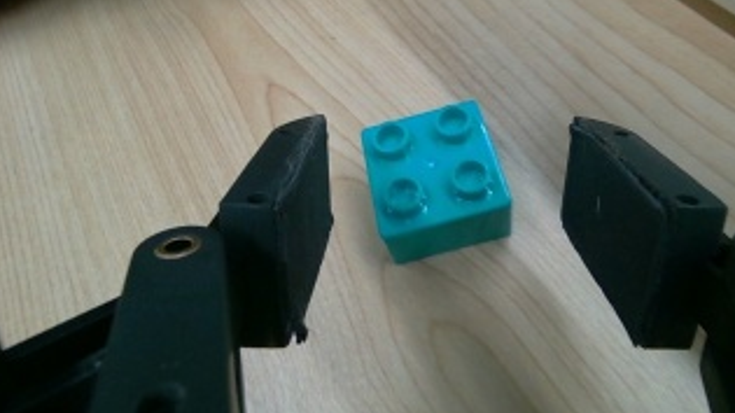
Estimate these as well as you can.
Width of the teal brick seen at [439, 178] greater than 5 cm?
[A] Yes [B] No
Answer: [B]
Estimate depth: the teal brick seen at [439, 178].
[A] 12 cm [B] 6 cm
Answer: [A]
